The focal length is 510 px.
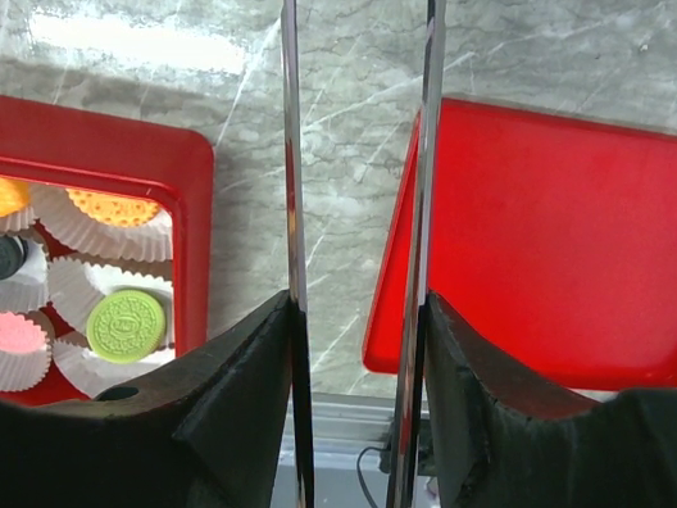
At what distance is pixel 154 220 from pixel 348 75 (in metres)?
0.136

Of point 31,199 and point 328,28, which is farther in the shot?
point 31,199

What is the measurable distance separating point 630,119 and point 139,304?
0.301m

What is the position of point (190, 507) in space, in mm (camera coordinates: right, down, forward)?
(-20, 35, 71)

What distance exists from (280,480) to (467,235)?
0.990ft

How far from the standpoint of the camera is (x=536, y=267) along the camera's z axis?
1.021 feet

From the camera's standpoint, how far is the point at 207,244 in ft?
0.964

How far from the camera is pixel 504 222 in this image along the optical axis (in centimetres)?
29.0

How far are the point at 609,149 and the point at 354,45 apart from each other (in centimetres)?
14.7

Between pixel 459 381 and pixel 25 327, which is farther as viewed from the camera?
pixel 25 327

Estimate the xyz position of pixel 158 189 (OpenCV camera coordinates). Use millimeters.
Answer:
(-76, -27, 218)

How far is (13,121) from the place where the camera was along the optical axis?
23.7cm

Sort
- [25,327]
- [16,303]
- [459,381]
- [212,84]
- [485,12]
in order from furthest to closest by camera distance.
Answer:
[25,327]
[16,303]
[212,84]
[485,12]
[459,381]

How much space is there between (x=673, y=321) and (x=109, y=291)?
0.381m

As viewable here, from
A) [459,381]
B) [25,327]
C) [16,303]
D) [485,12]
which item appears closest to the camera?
[459,381]

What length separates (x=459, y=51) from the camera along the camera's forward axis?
0.234m

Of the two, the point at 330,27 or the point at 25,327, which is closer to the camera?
the point at 330,27

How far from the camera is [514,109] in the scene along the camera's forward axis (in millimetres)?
249

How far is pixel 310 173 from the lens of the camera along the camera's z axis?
27.6 centimetres

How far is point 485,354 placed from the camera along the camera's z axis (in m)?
0.094

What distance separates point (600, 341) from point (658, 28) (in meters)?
0.217

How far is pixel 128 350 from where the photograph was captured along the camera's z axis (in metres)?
0.312

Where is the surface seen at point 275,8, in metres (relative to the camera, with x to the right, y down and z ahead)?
(-0.028, -0.110, 0.225)
